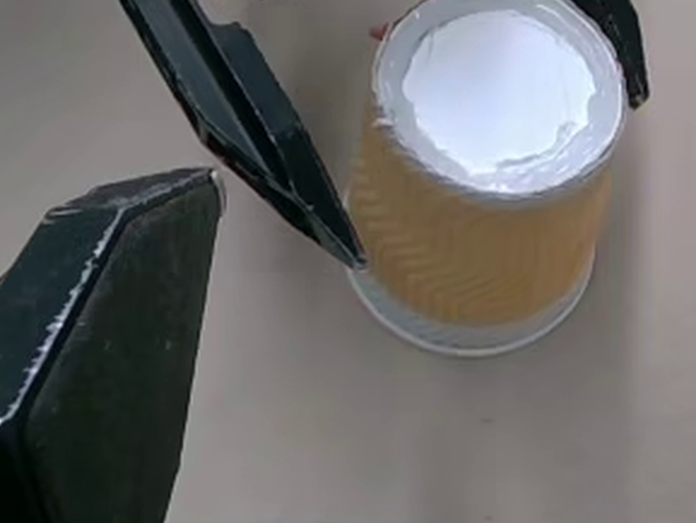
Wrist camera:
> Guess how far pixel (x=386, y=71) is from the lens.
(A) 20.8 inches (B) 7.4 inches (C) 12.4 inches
B
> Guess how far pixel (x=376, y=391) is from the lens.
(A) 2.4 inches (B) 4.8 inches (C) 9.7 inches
C
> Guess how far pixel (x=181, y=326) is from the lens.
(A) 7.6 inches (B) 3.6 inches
B
